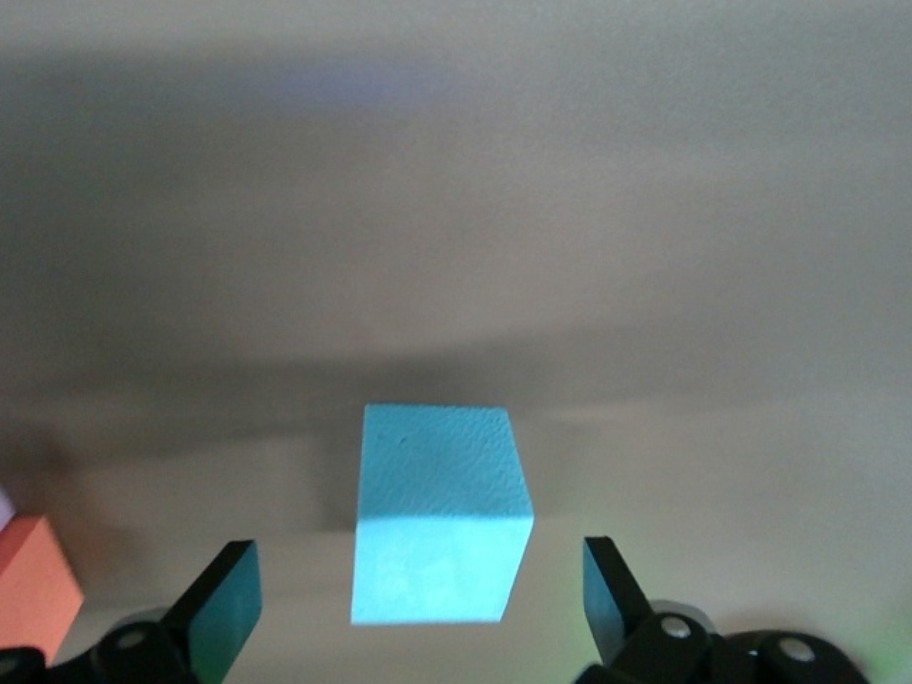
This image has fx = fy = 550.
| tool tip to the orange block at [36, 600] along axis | 0.065m |
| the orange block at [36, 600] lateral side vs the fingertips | left |
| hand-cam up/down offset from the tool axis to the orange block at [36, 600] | down: 0.058m |
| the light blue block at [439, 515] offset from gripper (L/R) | right: 0.005m |
